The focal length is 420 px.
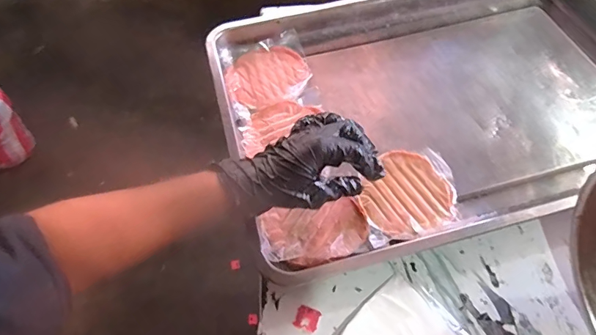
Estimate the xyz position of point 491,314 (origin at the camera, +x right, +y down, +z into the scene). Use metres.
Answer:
(0.194, 0.146, 0.429)

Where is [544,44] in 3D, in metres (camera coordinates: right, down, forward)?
(0.370, -0.186, 0.621)

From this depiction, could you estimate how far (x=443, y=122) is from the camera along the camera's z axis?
557 millimetres

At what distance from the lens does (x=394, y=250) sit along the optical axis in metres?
0.421

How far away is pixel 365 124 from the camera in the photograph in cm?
56.0

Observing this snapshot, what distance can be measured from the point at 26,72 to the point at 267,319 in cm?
175.8

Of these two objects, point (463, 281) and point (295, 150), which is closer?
point (295, 150)

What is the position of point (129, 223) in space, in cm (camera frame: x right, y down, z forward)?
(-15.0, 4.9, 37.1)

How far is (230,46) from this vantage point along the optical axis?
61.3 centimetres

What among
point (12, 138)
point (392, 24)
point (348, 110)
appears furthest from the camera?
point (12, 138)

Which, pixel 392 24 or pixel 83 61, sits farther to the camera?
pixel 83 61

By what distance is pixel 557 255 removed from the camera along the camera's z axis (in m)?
0.459

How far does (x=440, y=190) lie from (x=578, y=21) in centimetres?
42.0

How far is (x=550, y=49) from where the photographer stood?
0.616 m

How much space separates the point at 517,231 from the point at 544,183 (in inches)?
3.15

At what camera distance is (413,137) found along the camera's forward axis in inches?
21.58

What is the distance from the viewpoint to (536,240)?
18.36 inches

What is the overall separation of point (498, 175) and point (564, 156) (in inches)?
3.44

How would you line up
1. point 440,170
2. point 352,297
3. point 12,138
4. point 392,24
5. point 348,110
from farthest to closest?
1. point 12,138
2. point 392,24
3. point 348,110
4. point 440,170
5. point 352,297

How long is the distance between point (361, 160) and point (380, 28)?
0.325m

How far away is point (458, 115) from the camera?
22.09 inches

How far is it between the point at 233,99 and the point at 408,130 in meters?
0.239

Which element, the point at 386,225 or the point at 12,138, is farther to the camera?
the point at 12,138
